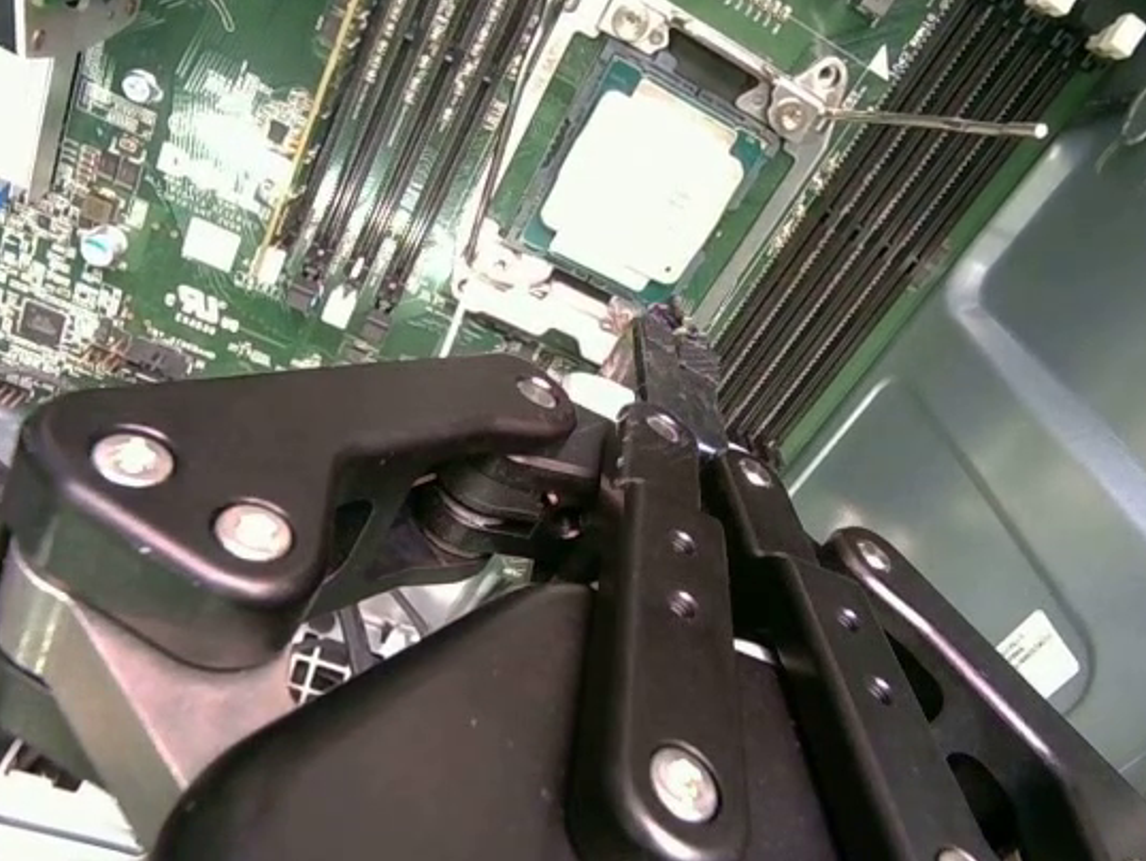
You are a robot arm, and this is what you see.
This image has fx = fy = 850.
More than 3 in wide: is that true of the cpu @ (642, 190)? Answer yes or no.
no

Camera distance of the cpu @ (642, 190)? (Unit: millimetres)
about 217 mm

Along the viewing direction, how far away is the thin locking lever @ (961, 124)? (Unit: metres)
about 0.165 m

